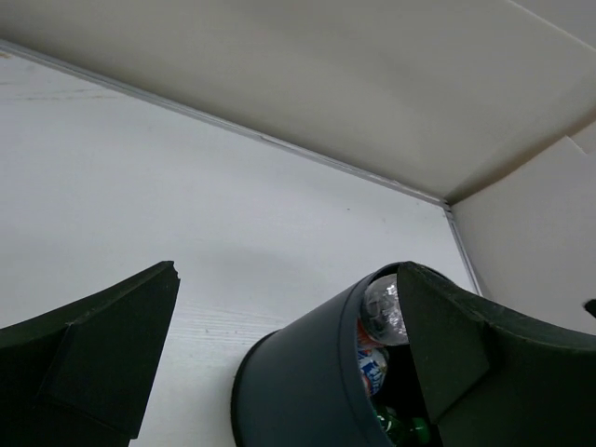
[request] Estimate the real-world distance between the spot at pixel column 252, row 354 and the bin located at column 307, row 382.
[reply] 173 mm
[request] What distance is the spot at pixel column 79, row 77 from the camera at?
[reply] 617 mm
[request] distance from camera to the bin located at column 307, row 382?
[reply] 356 mm
[request] Need to know how much deeper the spot at pixel column 252, row 196 is than the spot at pixel column 62, row 275.
[reply] 234 mm
[request] Report the point-to-point distance between the spot at pixel column 580, row 169 and the spot at pixel column 245, row 38.
[reply] 834 mm
